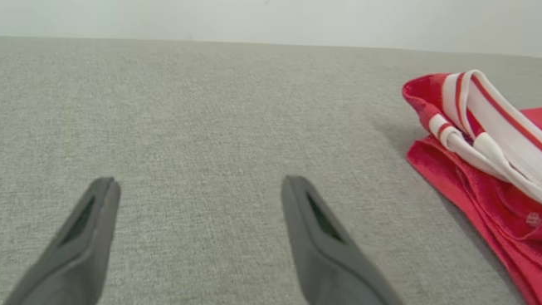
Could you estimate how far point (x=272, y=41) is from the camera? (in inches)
about 27.5 in
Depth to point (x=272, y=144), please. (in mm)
about 277 mm
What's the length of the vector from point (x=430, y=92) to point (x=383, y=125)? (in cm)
about 5.1 cm
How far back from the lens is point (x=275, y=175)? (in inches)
about 9.9 in
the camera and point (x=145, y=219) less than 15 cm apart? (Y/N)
N
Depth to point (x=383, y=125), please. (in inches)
about 13.0 in
